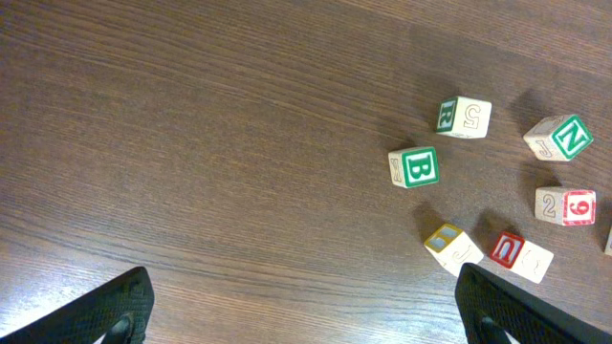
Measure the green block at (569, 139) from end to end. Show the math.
Real size: about 3.0 cm
Opposite edges: (559, 148), (586, 126)
Size in the image = sqrt((586 - 559)^2 + (148 - 126)^2) = 35 px
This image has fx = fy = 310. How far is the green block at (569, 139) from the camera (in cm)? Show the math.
Distance = focal length * real size / size in the image = 310 * 3.0 / 35 = 26.6 cm
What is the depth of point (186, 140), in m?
0.269
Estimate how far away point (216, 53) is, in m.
0.267
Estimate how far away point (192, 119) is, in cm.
26.9
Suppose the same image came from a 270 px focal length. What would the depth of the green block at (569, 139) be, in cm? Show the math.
Distance = focal length * real size / size in the image = 270 * 3.0 / 35 = 23.1 cm
